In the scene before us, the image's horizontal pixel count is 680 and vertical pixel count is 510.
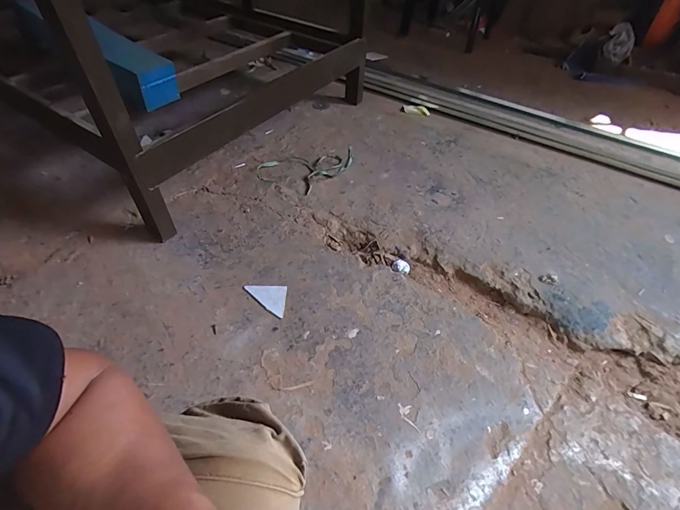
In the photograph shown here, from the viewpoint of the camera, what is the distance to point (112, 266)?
901 millimetres

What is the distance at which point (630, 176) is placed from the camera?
123.9 centimetres

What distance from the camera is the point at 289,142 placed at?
52.22 inches

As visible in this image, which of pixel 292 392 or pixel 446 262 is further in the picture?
pixel 446 262

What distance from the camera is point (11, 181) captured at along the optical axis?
1.121m

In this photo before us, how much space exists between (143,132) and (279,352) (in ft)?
3.297

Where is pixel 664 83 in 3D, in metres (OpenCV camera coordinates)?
(1.662, -0.878, 1.814)

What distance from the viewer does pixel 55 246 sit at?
3.065 ft

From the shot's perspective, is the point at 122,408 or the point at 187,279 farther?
the point at 187,279

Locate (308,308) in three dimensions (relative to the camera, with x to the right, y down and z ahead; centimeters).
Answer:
(-7.5, 12.7, 83.6)

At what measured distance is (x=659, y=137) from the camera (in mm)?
1413

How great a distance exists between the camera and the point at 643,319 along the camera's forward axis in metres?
0.834

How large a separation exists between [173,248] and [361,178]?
2.003ft

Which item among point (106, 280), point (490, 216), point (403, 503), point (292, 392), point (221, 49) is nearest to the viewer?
point (403, 503)

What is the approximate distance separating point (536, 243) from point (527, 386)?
0.425 m

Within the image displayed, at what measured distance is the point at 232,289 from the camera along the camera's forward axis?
0.871 meters

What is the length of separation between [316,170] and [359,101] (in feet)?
1.888

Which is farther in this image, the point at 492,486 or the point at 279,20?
the point at 279,20

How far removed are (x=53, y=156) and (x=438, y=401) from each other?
1415 millimetres

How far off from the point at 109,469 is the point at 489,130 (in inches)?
61.47

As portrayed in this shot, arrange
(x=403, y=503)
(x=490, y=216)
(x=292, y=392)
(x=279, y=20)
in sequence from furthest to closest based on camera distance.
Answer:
(x=279, y=20), (x=490, y=216), (x=292, y=392), (x=403, y=503)

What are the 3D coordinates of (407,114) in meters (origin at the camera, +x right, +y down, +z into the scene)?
(0.292, -0.606, 1.534)

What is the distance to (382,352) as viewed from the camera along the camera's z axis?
2.531 ft
